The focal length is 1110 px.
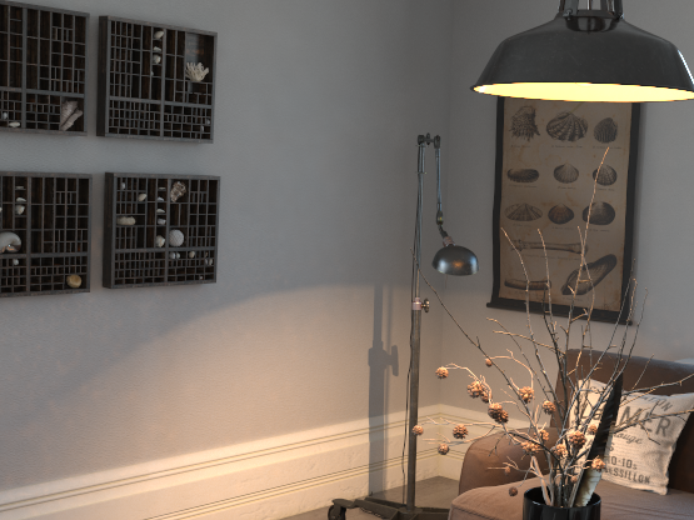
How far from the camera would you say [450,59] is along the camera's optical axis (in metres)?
5.36

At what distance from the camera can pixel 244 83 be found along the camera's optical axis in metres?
4.51

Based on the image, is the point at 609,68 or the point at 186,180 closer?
the point at 609,68

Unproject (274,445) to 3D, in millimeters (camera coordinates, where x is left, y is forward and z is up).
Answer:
(306, 4718, -788)

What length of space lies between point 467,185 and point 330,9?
109 centimetres

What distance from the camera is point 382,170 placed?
5.09 meters

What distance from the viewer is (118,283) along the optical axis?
4.14 m

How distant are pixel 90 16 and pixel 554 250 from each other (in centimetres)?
218

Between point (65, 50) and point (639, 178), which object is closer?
point (65, 50)

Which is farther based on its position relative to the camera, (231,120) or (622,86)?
(231,120)

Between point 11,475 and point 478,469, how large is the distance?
1.61 metres

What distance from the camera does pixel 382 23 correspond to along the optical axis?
5.03 metres

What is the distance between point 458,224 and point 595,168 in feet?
2.79

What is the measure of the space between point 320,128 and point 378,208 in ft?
1.63

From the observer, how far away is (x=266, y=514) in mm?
4690

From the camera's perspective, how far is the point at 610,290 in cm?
472

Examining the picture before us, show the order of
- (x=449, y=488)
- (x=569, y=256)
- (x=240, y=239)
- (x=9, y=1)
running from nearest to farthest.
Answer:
(x=9, y=1), (x=240, y=239), (x=569, y=256), (x=449, y=488)

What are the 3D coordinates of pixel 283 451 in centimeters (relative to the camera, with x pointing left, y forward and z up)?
(27, 476, -82)

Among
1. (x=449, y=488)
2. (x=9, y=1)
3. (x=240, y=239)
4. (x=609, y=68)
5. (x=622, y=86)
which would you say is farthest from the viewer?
(x=449, y=488)

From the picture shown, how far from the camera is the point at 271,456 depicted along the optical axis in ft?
15.5

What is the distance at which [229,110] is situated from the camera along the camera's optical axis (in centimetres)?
447

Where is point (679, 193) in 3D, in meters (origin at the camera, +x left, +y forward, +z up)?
(-1.38, 4.51, 0.28)

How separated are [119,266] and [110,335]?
26 centimetres
